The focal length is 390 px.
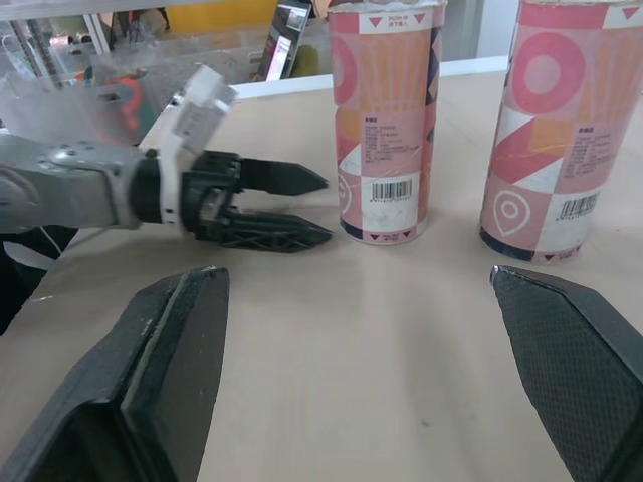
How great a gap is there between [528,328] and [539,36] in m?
0.166

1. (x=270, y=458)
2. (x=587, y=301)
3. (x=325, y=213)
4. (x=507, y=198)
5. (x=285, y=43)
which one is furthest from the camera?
(x=285, y=43)

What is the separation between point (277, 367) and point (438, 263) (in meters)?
0.129

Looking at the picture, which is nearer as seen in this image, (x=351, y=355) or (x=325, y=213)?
(x=351, y=355)

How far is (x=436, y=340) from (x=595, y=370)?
150mm

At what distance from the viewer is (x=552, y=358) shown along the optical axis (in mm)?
78

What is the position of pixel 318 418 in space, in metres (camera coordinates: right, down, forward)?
(-0.002, 0.081, 0.180)

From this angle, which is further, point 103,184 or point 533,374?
point 103,184

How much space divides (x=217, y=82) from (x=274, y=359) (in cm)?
17.7

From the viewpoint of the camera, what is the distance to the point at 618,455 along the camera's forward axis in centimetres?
6.1

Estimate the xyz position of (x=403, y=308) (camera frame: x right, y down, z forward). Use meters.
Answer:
(0.048, 0.040, 0.233)

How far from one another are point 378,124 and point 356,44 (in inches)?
1.79

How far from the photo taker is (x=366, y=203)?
26.7 cm

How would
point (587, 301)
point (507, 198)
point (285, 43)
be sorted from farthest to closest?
point (285, 43), point (507, 198), point (587, 301)

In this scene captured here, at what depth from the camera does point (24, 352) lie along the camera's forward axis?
22.5cm

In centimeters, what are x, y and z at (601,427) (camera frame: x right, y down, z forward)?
(4.6, 3.1, 6.4)

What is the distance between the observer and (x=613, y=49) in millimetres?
177

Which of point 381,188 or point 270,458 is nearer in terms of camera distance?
point 270,458

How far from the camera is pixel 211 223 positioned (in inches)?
10.30

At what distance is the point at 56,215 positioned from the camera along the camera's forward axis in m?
0.258

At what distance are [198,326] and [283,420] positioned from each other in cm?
12.5

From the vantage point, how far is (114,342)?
0.203 ft

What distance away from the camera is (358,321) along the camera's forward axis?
22.6cm
